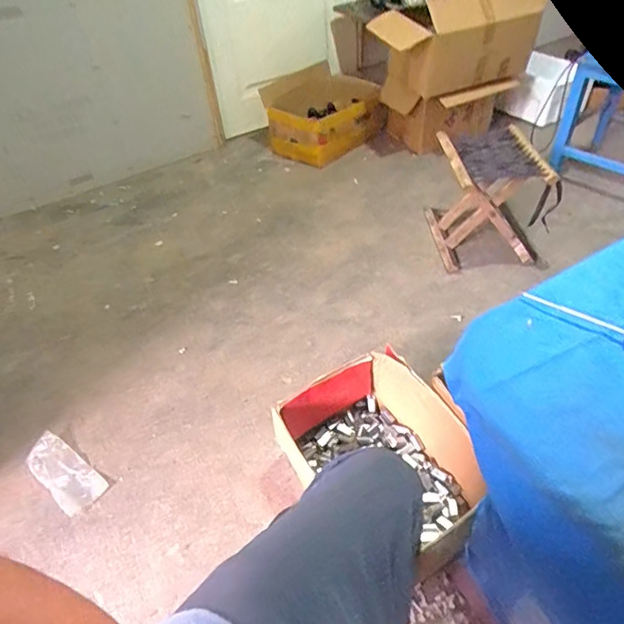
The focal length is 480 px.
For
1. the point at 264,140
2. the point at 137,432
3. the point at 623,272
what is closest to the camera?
the point at 623,272

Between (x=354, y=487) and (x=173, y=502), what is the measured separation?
0.647 meters

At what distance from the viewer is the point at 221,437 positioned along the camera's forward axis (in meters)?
1.147

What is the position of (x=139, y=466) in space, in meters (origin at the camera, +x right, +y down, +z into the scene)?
(-0.396, 0.354, 1.102)

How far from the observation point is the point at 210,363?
1.310 meters

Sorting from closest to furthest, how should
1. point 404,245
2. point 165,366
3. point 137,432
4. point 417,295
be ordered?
point 137,432
point 165,366
point 417,295
point 404,245

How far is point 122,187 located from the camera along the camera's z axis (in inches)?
80.35

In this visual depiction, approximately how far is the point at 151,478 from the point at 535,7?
6.556 ft

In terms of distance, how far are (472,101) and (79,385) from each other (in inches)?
69.62

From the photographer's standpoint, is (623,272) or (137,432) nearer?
(623,272)

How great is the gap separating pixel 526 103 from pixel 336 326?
1.519 m

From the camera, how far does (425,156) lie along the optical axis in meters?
2.002

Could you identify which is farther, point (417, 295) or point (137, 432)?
point (417, 295)

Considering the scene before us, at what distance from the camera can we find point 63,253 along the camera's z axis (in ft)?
5.639

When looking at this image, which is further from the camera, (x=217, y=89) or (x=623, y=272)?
(x=217, y=89)

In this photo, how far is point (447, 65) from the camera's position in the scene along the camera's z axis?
1.773 metres

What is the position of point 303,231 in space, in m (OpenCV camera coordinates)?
(-0.029, -0.286, 1.699)

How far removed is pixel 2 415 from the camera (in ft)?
4.090

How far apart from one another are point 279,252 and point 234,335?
1.247 ft

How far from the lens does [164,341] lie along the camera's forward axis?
54.13 inches

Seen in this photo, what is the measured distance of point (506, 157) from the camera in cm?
143.5

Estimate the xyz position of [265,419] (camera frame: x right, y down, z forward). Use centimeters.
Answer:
(-11.2, 26.1, 116.1)

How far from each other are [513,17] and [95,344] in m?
1.820
